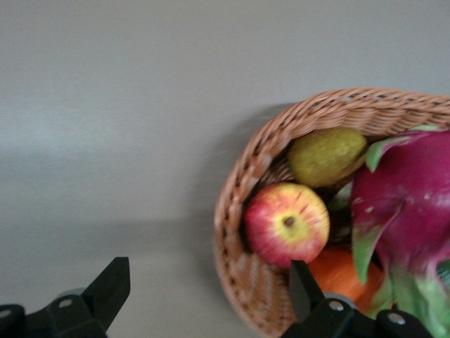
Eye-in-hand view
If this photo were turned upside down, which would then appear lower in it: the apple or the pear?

the pear

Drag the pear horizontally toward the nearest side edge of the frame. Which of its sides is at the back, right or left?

left

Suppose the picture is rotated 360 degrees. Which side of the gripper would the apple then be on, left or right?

right

